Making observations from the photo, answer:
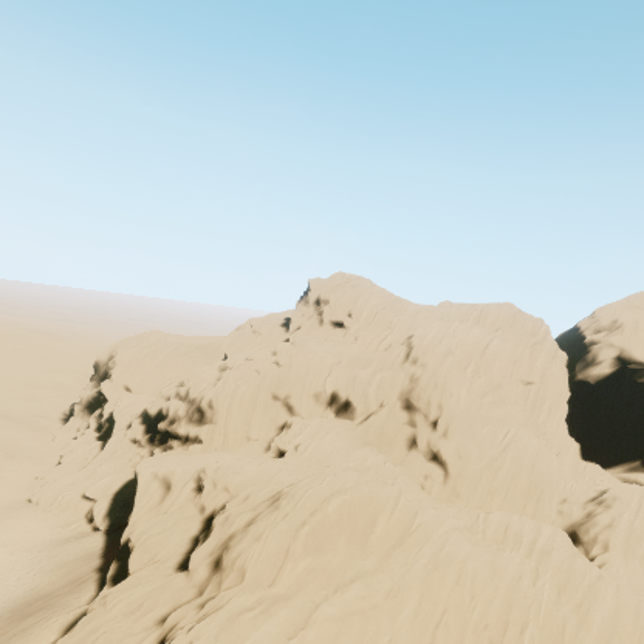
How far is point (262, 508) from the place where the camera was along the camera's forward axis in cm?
2530

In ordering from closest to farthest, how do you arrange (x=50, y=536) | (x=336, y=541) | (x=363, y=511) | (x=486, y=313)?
(x=336, y=541) < (x=363, y=511) < (x=50, y=536) < (x=486, y=313)

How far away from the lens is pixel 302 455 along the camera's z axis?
35.6 metres

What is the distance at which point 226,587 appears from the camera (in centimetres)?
2092

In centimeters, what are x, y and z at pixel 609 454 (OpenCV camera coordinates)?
(2897, 1366, 4914)

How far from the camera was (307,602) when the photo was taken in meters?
20.3

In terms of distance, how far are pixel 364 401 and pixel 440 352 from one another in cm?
774

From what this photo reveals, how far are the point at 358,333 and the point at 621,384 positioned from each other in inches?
1040

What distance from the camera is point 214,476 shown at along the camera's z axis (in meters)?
32.0

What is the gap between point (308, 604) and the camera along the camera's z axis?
2022 cm

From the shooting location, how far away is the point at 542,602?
25462 millimetres

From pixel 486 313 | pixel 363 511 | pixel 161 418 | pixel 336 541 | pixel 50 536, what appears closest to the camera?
pixel 336 541

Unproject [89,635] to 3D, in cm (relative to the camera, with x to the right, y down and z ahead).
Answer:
(-1046, 1408, 2030)

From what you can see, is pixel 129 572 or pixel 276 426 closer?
pixel 129 572

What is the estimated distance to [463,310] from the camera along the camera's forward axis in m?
58.6

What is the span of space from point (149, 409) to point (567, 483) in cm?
4090

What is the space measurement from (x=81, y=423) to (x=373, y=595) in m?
55.1

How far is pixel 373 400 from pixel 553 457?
605 inches

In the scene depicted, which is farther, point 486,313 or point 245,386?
point 486,313

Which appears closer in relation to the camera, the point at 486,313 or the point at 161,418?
the point at 161,418

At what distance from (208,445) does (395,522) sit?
2026 cm

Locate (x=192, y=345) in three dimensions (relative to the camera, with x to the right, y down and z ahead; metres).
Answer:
(-18.47, 3.89, 70.27)

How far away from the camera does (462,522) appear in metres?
31.6
